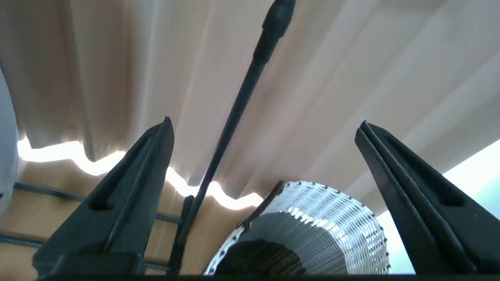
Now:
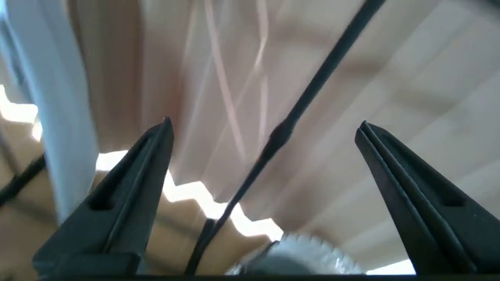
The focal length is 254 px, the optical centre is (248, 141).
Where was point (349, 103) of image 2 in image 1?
[336, 13]
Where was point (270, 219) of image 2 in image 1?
[253, 193]
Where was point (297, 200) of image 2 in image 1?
[283, 160]
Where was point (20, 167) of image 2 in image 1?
out of view
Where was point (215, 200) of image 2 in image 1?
[188, 184]
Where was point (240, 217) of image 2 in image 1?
[221, 194]
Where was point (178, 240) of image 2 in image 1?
[152, 233]
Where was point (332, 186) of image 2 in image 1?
[321, 132]
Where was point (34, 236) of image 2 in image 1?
out of view
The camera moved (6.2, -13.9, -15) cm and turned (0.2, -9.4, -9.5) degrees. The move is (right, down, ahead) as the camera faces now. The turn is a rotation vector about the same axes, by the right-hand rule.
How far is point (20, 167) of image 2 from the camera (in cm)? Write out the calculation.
Match in image 1: out of view, so can't triangulate
Estimated depth ≈ 93.8 cm
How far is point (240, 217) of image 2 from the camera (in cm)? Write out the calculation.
Match in image 1: (221, 194)
Lens distortion: small
Corrected for the turn = (221, 194) rotated by (-0.2, 9.4, 9.5) degrees = (254, 193)
Disparity in y = 193 - 217 = -24 px
Pixels from centre = 193 - 141 = 52 px
Depth = (focal length × move down - pixels from centre × move ahead) / disparity = (254 × (-13.9) - 52 × (-15)) / (-24) = (-3530.6 - (-780)) / (-24) = -2750.6 / (-24) = 114.6 cm
